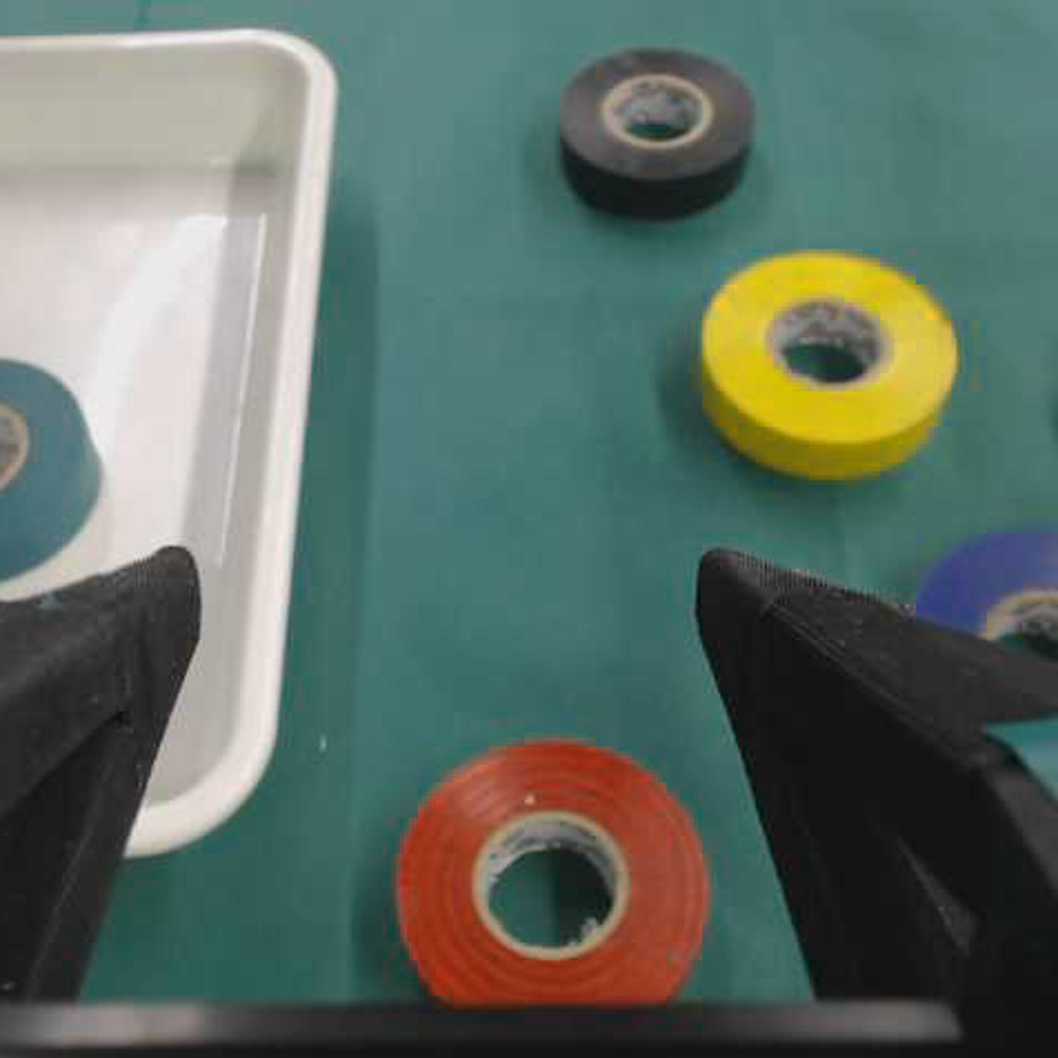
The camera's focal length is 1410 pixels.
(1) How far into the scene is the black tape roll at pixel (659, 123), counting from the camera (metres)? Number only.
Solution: 0.50
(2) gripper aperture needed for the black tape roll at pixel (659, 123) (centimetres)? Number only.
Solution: 6
